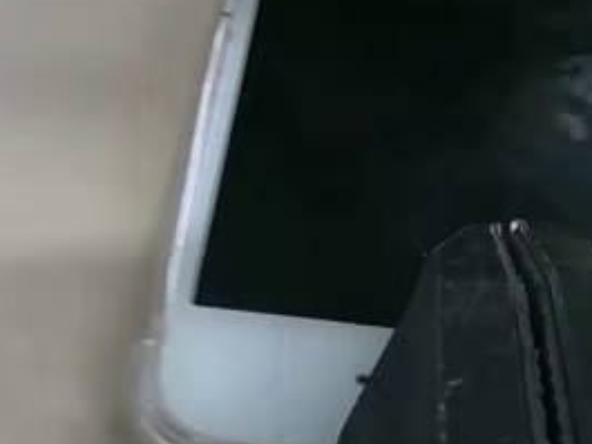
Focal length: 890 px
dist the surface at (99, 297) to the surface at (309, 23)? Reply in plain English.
Looks like 0.045 m.

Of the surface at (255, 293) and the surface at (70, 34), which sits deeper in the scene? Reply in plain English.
The surface at (70, 34) is further away.

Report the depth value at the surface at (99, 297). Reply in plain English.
About 0.111 m from the camera.

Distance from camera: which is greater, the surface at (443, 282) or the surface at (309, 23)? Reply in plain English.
Looks like the surface at (309, 23).

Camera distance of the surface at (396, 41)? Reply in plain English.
I'd estimate 0.117 m.

